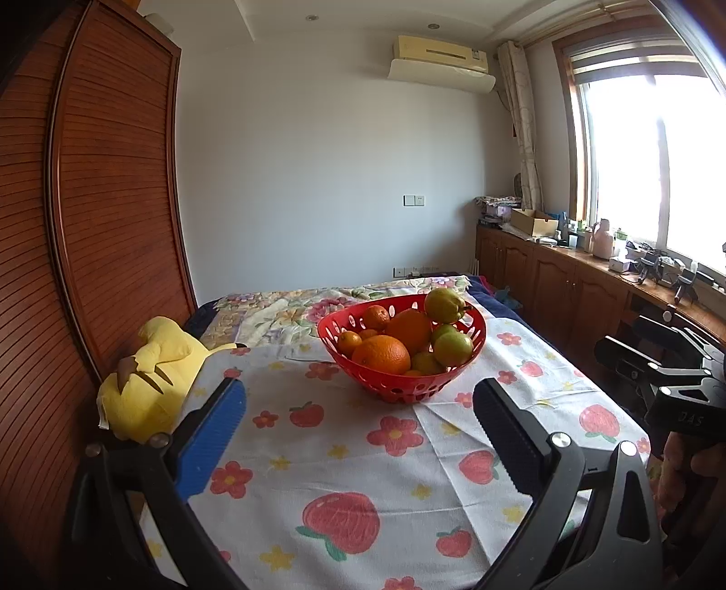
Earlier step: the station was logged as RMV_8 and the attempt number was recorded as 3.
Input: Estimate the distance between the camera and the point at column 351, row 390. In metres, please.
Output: approximately 0.40 m
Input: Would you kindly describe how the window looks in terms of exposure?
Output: The window is overexposed, with bright daylight washing out the view outside.
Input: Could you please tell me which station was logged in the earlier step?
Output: Station RMV_8.
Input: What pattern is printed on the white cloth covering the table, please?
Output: It is printed with red strawberries, red flowers and small yellow flowers.
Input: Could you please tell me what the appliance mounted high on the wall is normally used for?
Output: It is an air conditioner, normally used to cool or heat the air in a room.
